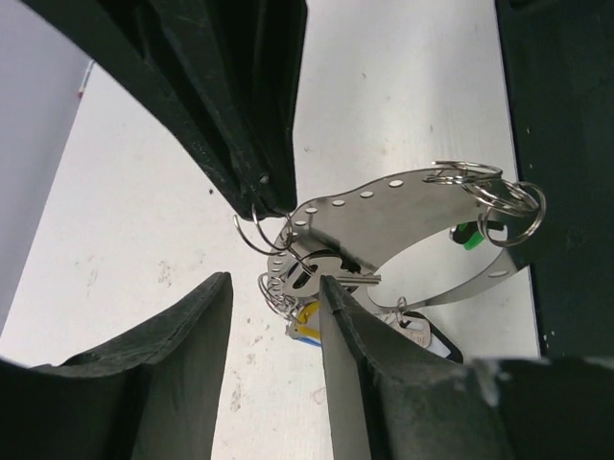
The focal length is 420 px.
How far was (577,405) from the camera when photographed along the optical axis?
0.032 metres

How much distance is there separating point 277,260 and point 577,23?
1.004ft

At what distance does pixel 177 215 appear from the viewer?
0.480m

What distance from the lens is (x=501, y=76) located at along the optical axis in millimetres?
328

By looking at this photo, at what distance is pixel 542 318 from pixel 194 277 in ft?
1.019

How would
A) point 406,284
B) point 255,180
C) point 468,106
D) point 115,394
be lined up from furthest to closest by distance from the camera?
point 468,106 > point 406,284 > point 255,180 > point 115,394

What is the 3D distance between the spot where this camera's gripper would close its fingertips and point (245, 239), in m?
0.246

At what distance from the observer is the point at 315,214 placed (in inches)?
5.48

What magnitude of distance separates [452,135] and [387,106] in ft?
0.234

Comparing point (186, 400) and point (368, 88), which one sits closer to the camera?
point (186, 400)

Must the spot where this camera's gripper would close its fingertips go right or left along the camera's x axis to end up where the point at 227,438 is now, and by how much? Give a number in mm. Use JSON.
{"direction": "left", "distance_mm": 53}

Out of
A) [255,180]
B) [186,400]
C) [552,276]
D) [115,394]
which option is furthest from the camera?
[552,276]

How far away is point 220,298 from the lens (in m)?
0.121

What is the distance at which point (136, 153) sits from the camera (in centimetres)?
58.1

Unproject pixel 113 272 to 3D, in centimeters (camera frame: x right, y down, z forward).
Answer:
(-24.1, 5.3, 50.5)

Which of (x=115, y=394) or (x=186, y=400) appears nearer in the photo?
(x=115, y=394)

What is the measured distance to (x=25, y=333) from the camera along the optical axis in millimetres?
565

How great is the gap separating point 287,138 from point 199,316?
7.0 cm

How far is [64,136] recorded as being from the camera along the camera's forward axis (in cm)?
77.9

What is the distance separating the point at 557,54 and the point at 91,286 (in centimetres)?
54.5

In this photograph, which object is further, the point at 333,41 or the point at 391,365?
the point at 333,41

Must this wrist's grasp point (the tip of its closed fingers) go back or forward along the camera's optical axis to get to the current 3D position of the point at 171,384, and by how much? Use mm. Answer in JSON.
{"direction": "back", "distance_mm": 74}

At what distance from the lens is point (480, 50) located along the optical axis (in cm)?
34.7

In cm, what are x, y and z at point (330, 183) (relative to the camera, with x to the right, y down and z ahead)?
(2.1, -4.2, 37.7)

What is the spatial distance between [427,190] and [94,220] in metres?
0.563

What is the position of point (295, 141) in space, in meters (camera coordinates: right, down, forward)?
(-0.013, -0.089, 0.421)

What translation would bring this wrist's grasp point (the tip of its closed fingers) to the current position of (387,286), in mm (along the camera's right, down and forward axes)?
(71, 23, 164)
